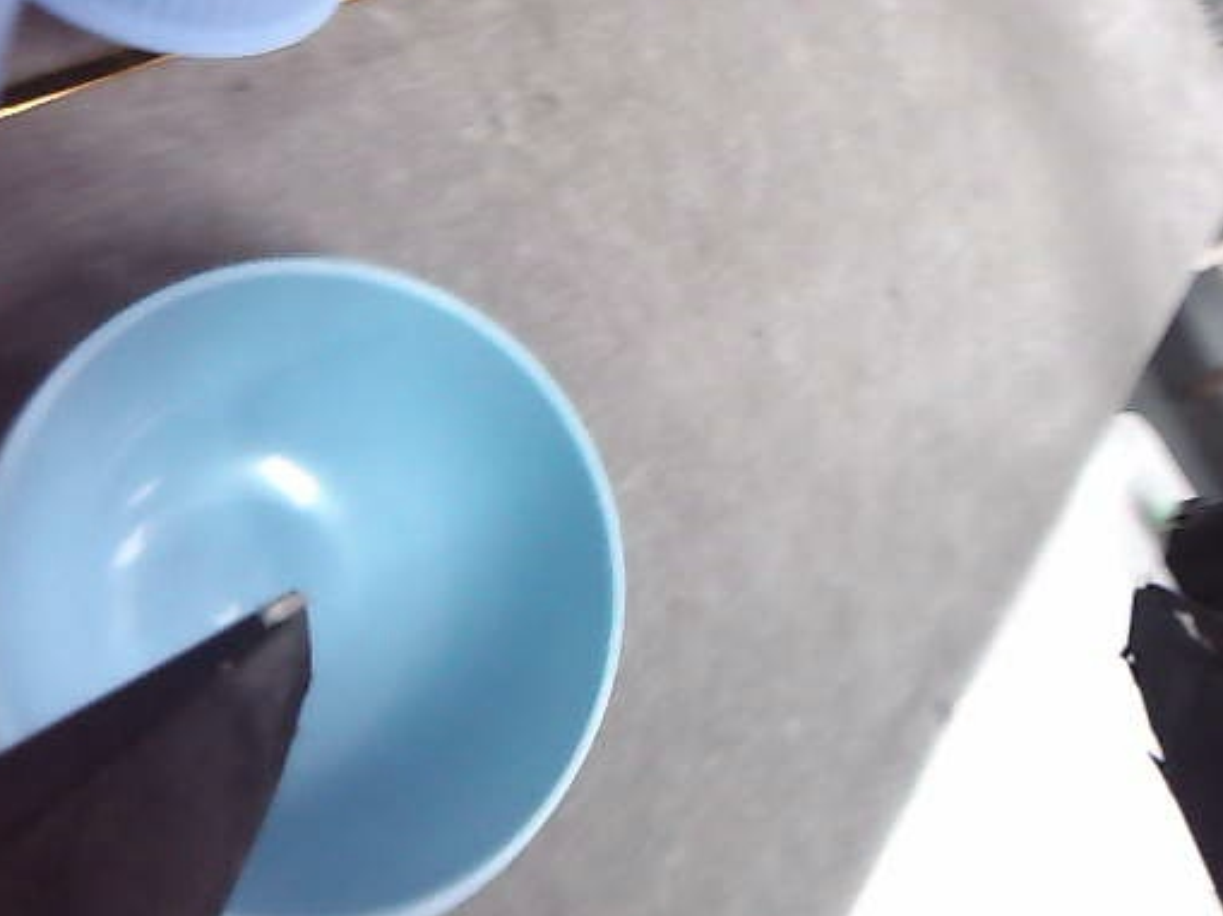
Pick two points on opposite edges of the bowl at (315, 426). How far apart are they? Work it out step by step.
True span ≈ 12.0 cm
Edges: (43, 383), (563, 788)
Span in the image = √((563 - 43)² + (788 - 383)²) = 659 px
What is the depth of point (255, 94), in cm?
28.4
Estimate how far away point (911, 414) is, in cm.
43.1
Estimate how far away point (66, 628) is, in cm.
19.9
